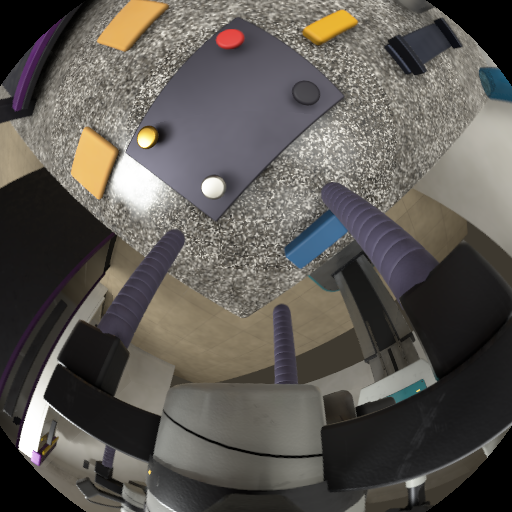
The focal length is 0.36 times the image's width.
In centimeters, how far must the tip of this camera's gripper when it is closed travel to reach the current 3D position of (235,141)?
12.4

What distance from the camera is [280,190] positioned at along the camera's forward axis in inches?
8.40

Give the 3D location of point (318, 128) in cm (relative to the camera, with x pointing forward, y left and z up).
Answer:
(16.7, -7.1, 14.5)

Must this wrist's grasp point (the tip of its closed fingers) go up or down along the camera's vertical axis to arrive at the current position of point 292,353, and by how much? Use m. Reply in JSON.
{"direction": "down", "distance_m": 0.078}

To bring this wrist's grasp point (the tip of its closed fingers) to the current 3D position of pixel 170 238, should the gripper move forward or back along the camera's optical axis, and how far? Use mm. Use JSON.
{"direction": "back", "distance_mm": 27}

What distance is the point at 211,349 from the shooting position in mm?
2291

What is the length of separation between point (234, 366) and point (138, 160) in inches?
122.44

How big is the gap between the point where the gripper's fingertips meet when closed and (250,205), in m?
0.104

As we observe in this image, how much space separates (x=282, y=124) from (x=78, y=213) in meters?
1.593

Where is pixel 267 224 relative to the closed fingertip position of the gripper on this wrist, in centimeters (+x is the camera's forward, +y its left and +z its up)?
(9.9, -1.1, 3.8)

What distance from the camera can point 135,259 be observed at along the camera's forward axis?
1.442m

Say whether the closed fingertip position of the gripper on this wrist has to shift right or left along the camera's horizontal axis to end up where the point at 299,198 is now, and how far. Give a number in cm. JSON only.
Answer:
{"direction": "right", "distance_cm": 4.9}

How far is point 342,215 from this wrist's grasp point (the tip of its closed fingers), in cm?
7.5

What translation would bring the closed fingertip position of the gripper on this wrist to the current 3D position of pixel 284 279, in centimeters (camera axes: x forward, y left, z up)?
(15.2, -4.1, -4.1)

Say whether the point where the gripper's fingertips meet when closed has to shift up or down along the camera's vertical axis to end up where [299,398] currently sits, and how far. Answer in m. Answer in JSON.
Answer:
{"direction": "down", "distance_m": 0.035}

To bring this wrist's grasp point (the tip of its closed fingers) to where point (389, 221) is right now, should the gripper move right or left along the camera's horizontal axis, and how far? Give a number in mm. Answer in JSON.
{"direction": "right", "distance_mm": 41}

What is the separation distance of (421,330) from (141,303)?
0.334 feet

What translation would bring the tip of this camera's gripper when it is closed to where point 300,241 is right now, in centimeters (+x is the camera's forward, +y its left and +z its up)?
(8.9, -5.2, 1.5)

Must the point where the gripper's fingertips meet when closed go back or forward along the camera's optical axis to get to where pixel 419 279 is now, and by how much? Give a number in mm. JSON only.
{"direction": "back", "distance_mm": 109}

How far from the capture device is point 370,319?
29.11 inches
